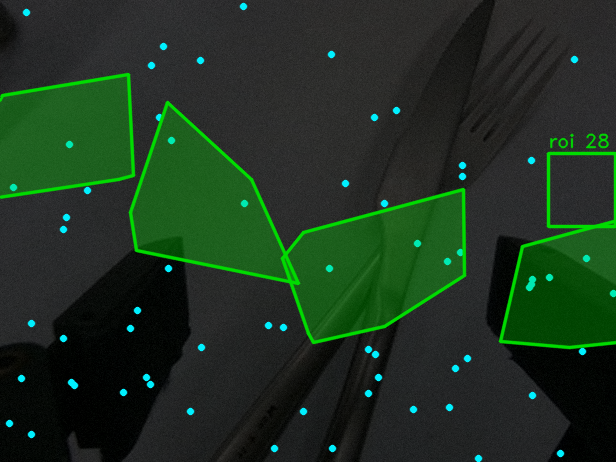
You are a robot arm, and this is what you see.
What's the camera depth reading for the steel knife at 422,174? Approx. 5.7 in
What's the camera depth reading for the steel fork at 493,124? Approx. 6.4 in
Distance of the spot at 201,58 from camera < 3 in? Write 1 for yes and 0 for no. 0
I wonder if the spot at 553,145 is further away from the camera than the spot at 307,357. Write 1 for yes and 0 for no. 1
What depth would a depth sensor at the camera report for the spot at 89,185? Approx. 5.9 in
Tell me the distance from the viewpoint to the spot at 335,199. Approx. 6.0 in
